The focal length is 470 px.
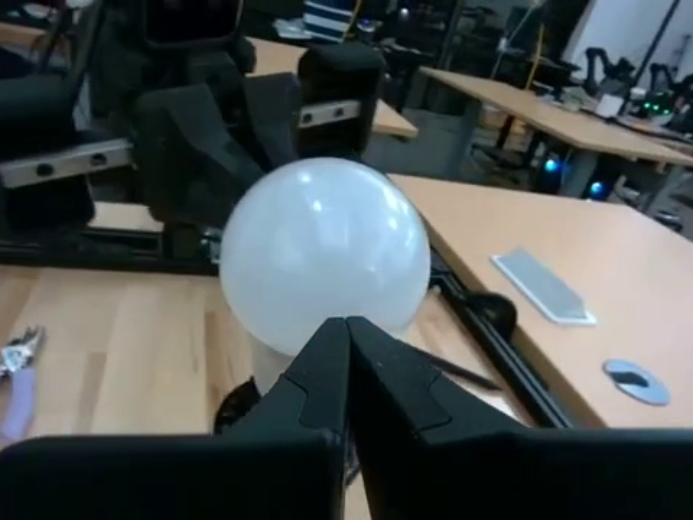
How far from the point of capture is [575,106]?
3.159 meters

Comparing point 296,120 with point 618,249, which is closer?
point 296,120

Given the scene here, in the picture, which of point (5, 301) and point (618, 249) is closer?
point (5, 301)

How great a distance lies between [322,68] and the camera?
0.232 metres

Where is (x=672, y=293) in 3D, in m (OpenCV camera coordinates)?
(0.572, 0.060, 0.865)

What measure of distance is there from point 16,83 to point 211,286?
0.418 metres

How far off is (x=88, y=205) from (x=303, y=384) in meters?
0.169

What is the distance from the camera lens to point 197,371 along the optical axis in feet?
1.440

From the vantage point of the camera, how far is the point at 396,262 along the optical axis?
0.129m

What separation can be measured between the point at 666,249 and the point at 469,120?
263.3 cm

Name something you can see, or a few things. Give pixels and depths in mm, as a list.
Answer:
- globe (325, 253): 123 mm

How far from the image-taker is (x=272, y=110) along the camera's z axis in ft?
0.627

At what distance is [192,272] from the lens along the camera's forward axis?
22.35 inches

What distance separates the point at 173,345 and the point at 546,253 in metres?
0.695

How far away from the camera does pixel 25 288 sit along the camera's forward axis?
47.4 cm

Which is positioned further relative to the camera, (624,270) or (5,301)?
(624,270)

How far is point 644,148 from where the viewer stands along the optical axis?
2.528 m

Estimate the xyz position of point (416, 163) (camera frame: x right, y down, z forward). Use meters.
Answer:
(0.497, -0.693, 3.430)
